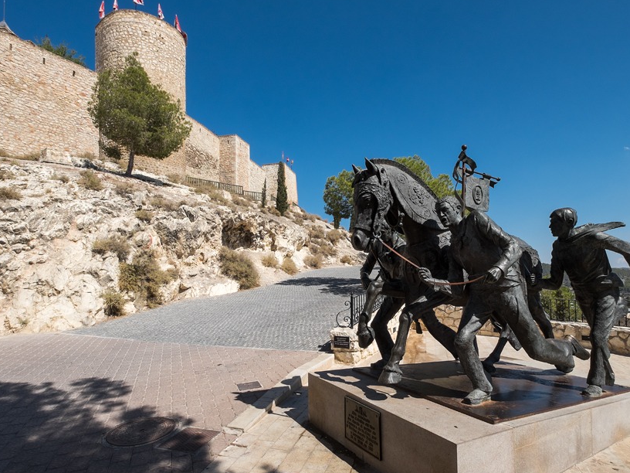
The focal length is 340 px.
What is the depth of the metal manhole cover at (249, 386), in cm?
540.6
